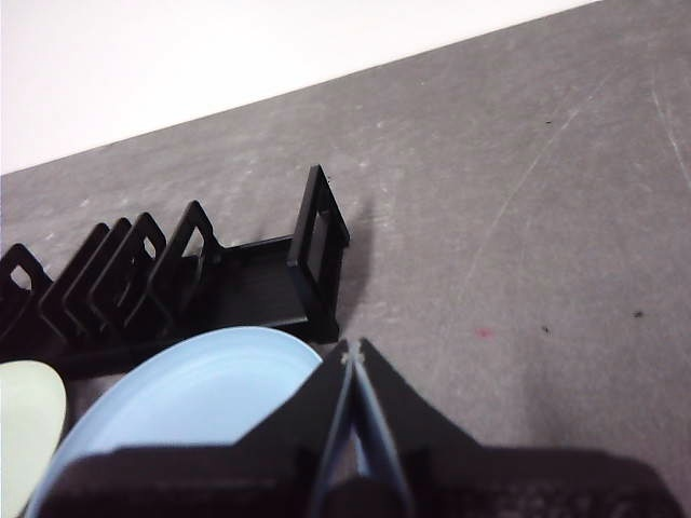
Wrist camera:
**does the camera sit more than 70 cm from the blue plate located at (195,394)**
No.

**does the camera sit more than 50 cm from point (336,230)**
No.

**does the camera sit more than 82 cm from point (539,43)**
No.

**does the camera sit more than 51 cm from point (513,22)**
Yes.

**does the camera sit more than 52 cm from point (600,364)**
No.

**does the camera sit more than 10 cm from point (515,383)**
Yes.

